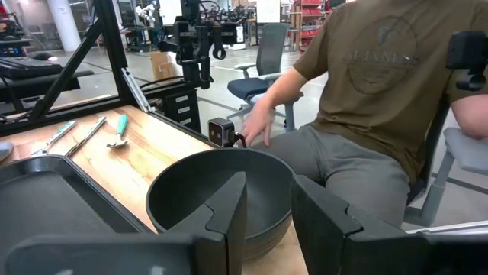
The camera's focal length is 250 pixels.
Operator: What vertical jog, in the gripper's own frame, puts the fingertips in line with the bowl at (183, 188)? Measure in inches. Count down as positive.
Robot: 3.9
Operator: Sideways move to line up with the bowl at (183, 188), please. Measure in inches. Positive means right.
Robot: -3.4
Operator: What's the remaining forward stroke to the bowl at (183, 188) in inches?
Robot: 6.3
